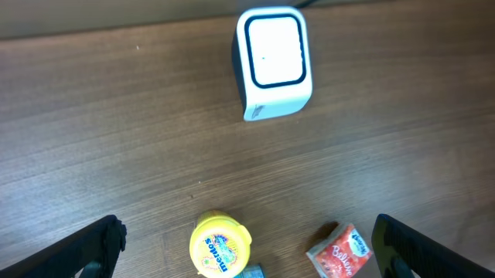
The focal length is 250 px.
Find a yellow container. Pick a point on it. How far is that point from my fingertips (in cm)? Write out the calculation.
Where the fingertips would meet: pixel (245, 228), depth ≈ 9.5 cm
Yellow container: pixel (220, 238), depth ≈ 22.5 cm
Forward = object depth − fingertip depth = 22.5 − 9.5 = 13.0 cm
Right of the fingertips ≈ -2.3 cm
Down from the fingertips ≈ 5.5 cm
Total distance = √(forward² + right² + down²) = √(13.0² + (-2.3)² + 5.5²) = 14.3 cm
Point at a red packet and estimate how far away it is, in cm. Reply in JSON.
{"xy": [339, 255], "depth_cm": 31.2}
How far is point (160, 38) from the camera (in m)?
0.359
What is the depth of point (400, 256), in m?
0.078
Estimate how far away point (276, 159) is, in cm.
35.7
